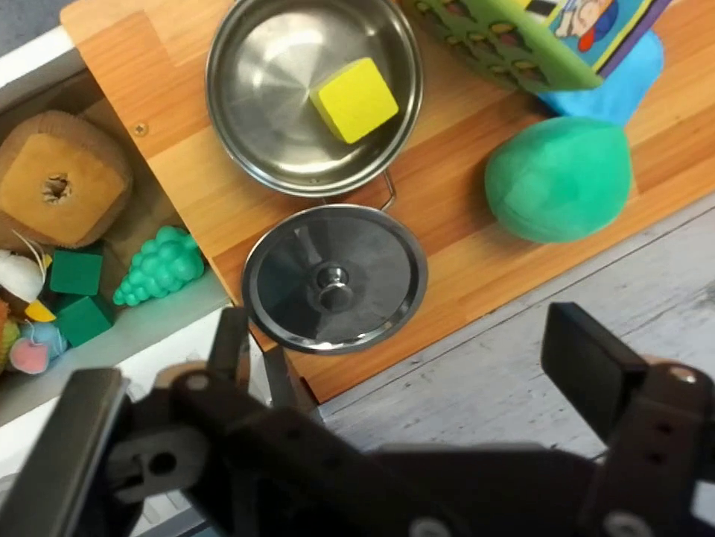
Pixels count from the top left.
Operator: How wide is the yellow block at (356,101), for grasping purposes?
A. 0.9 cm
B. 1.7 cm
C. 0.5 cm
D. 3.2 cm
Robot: D
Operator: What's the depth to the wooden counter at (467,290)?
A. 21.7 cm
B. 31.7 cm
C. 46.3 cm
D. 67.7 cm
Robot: B
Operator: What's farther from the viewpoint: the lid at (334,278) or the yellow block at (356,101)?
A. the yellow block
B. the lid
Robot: B
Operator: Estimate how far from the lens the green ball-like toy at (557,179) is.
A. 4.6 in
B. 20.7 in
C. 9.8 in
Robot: C
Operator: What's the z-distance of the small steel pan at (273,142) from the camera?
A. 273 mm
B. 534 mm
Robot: A
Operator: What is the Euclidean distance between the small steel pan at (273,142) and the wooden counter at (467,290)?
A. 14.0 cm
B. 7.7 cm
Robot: A
